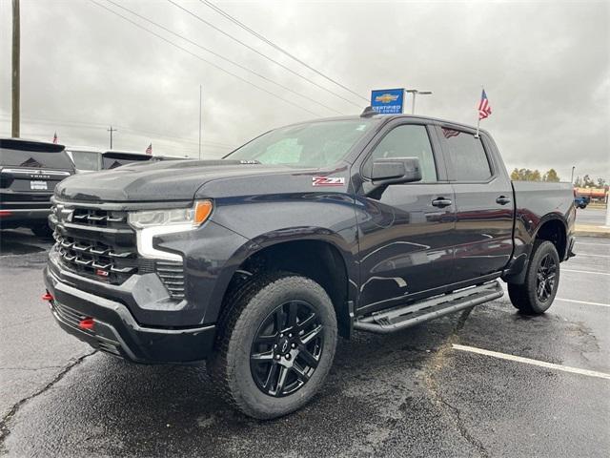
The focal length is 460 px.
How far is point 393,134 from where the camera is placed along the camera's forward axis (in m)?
3.51

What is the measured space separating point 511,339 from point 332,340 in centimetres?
238

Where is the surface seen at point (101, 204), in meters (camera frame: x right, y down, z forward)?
(-1.10, -0.13, 2.46)

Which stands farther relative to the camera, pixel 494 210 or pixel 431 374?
pixel 494 210

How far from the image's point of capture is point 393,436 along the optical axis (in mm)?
2576

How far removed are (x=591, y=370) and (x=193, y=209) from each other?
341 cm

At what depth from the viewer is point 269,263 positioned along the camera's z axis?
9.47 ft

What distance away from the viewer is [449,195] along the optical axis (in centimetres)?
377

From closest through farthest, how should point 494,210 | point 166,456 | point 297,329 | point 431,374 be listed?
1. point 166,456
2. point 297,329
3. point 431,374
4. point 494,210

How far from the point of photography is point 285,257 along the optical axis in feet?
9.70

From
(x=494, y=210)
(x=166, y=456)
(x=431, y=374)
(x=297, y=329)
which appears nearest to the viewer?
(x=166, y=456)

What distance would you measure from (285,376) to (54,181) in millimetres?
6842

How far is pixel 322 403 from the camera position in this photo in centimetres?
295

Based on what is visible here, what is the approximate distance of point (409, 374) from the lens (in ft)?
11.3

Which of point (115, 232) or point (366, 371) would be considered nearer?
point (115, 232)

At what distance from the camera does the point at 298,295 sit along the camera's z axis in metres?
2.70

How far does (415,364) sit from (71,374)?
8.48 feet

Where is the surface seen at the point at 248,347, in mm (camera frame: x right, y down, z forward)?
(-313, 654, 2512)

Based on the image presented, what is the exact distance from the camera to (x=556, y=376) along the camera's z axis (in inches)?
139

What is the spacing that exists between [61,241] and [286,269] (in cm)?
143

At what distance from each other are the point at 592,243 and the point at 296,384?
1382 centimetres

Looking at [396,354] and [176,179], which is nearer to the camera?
[176,179]

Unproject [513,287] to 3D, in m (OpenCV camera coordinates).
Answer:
(2.37, 0.67, 5.19)
